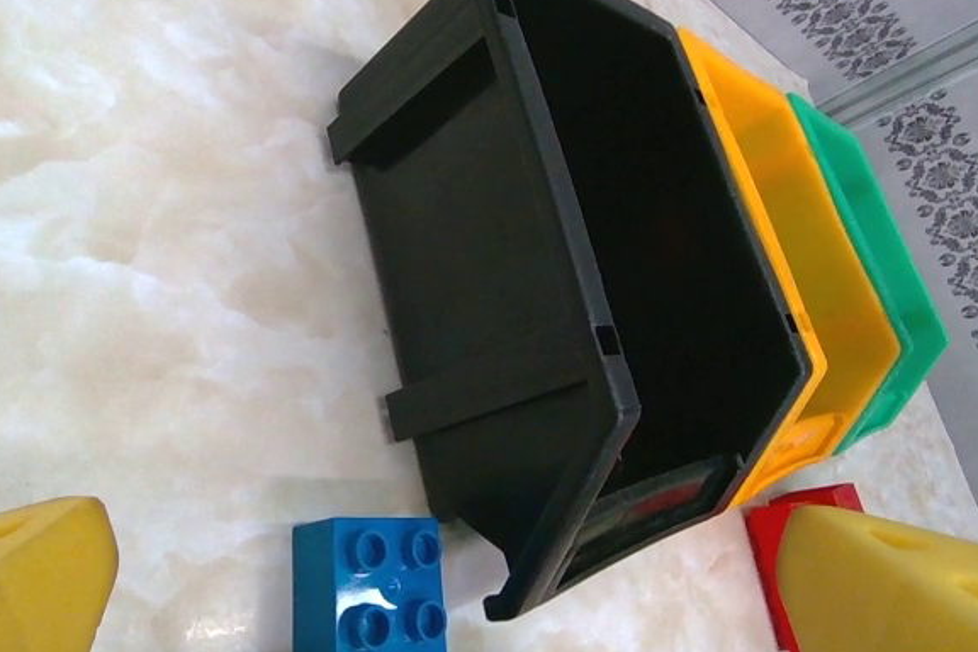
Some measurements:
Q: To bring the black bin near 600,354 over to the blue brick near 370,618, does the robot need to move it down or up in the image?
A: down
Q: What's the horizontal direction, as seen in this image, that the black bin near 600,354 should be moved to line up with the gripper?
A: left
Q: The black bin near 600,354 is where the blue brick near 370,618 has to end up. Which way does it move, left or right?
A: right
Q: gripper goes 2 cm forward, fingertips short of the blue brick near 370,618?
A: yes
